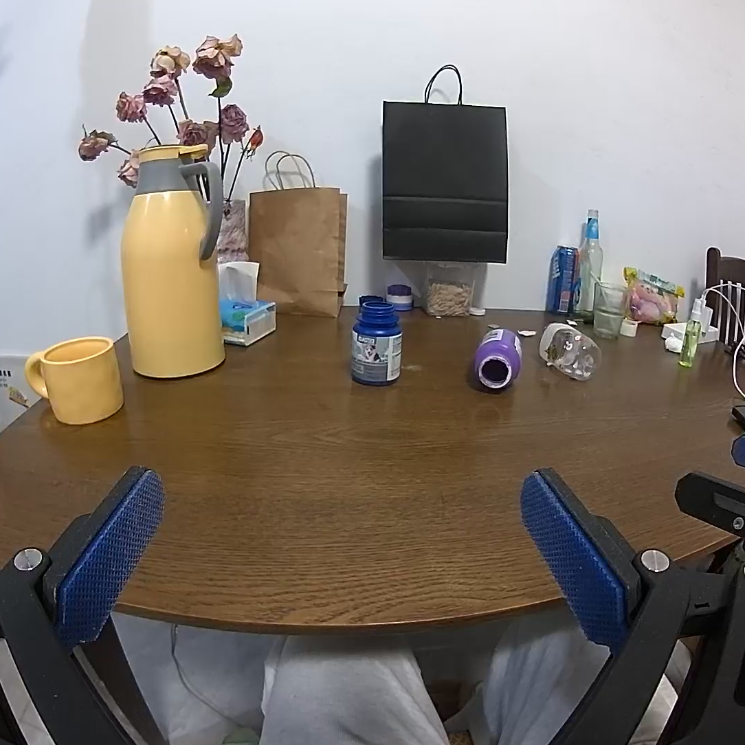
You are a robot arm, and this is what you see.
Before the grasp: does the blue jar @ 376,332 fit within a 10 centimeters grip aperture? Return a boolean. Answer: True
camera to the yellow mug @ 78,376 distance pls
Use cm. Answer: Around 38.9 centimeters.
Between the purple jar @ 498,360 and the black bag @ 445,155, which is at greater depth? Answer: The black bag is the more distant one.
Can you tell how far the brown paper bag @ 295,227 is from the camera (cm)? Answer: Estimated at 84.0 centimeters.
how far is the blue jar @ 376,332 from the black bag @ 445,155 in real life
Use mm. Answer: Close to 447 millimeters.
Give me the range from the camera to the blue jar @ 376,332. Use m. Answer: It's 0.512 meters away.
